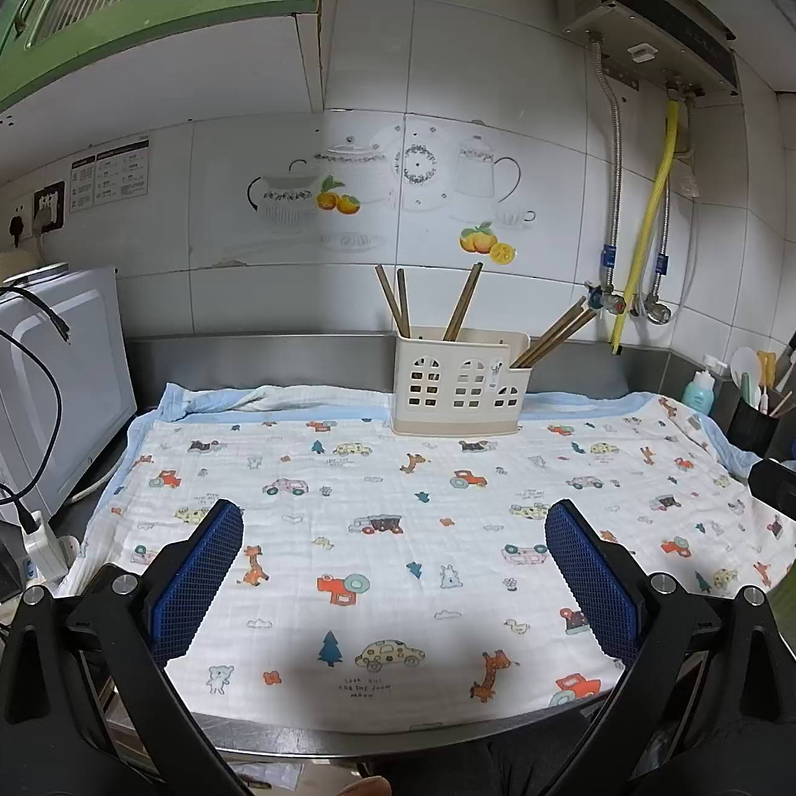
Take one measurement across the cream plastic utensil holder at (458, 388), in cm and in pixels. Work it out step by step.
Real size ≈ 15.6 cm
Opposite edges: (458, 436), (465, 329)
Apparent size = √((465 - 458)² + (436 - 329)²) = 107 px
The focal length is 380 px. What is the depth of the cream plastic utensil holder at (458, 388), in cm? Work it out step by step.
Depth = focal length · real size / apparent size = 380 · 15.6 / 107 = 55.4 cm
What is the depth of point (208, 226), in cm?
49.0
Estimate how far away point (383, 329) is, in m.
0.611
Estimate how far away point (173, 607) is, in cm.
6.3
